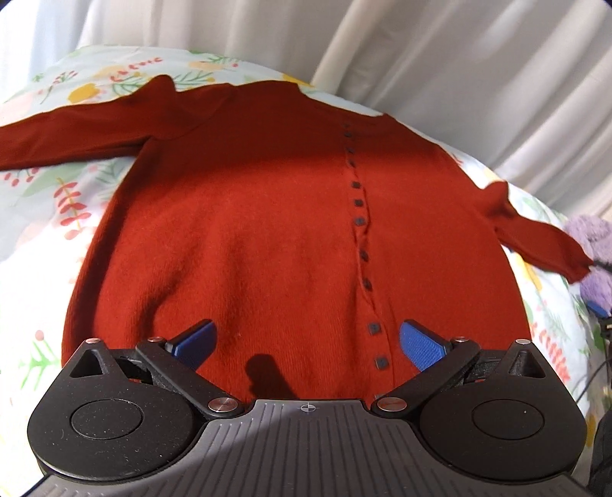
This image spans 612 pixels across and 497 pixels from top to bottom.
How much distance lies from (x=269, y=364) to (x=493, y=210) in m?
0.39

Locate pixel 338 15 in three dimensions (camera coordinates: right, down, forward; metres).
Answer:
(0.053, -0.409, 0.365)

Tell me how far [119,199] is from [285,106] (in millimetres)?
280

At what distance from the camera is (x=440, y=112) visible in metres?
0.51

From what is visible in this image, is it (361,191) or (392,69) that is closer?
(361,191)

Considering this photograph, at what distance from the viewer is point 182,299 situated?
0.19 meters

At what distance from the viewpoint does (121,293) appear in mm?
171

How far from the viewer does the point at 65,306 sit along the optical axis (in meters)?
0.16

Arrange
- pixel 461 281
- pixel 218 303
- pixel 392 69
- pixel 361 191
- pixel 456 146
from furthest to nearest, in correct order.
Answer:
pixel 456 146, pixel 392 69, pixel 361 191, pixel 461 281, pixel 218 303

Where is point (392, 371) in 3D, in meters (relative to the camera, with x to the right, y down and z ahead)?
(0.063, 0.087, 0.193)

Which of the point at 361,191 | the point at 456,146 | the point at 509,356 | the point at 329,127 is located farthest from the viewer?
the point at 456,146

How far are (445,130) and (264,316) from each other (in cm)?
57.5

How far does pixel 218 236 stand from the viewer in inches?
8.92

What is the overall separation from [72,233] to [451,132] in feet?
2.23

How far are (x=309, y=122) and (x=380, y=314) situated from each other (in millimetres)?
292

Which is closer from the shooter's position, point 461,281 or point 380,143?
point 461,281

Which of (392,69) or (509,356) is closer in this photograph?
(509,356)

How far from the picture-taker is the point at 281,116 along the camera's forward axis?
0.37 meters

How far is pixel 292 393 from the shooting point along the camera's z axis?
0.17 meters

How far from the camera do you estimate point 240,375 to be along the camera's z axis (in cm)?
16.7

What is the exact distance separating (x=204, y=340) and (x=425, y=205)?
311mm

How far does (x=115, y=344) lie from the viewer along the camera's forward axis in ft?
0.49

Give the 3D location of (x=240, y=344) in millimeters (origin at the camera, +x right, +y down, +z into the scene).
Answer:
(-44, 60, 180)
